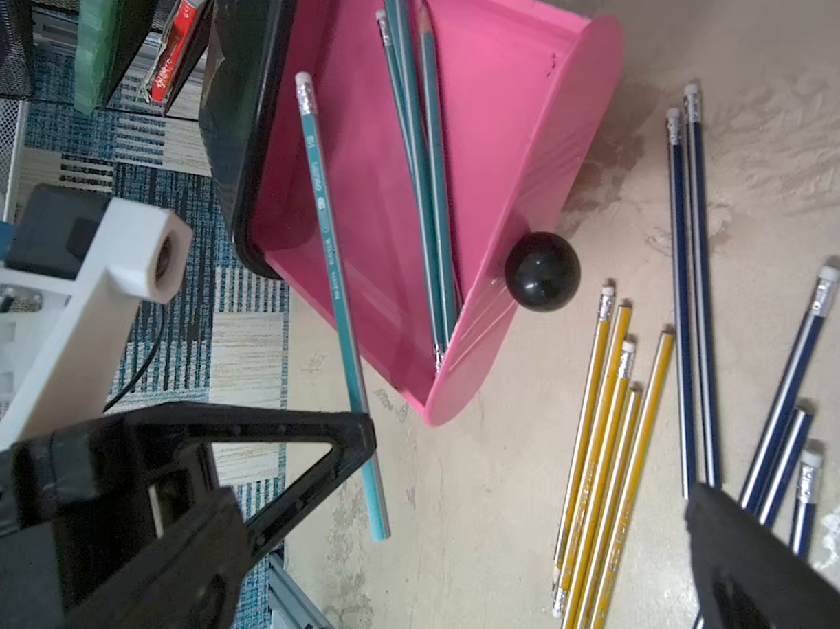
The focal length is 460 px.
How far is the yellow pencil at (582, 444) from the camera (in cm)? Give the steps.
Actual size ≈ 18.8 cm
Edge pixels: (556, 590), (612, 284)
Apparent size = √((612 − 556)² + (590 − 284)²) = 311 px
Depth = focal length × actual size / apparent size = 460 × 18.8 / 311 = 27.8 cm
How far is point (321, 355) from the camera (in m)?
0.646
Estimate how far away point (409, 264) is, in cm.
25.8
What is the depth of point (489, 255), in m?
0.181
